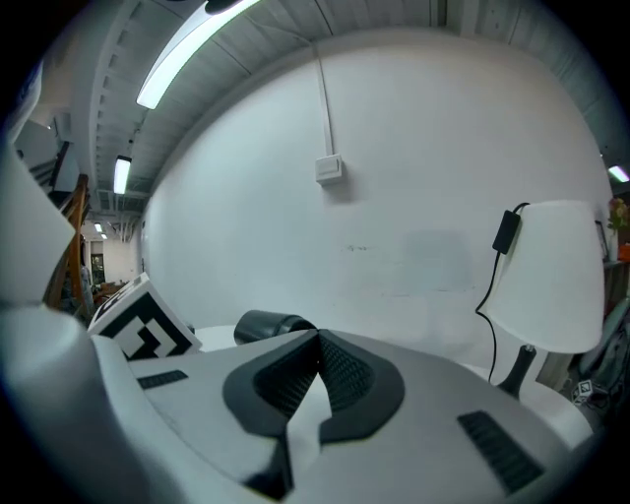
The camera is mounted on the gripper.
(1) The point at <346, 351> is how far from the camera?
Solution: 0.077 meters.
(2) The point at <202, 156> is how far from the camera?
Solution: 0.813 meters.
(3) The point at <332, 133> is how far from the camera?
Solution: 0.448 meters.
